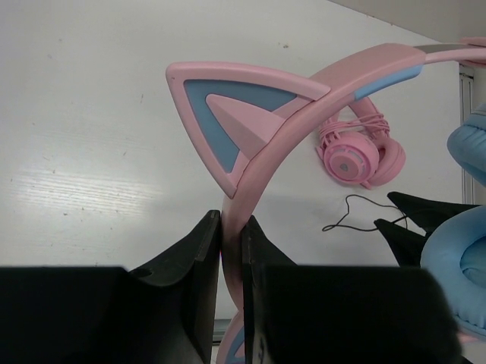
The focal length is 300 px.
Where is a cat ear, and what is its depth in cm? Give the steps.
Position in the image: (233, 105)
Edge pixels: (192, 62), (273, 136)
Apparent span = sqrt((273 - 192)^2 + (136 - 62)^2) = 110 px
Real span ≈ 3.7 cm
Depth = focal length * real span / apparent span = 300 * 3.7 / 110 = 10.1 cm
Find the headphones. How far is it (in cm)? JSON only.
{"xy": [358, 152], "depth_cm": 54.1}
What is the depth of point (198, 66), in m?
0.097
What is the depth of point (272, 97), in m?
0.100
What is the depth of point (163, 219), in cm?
51.2
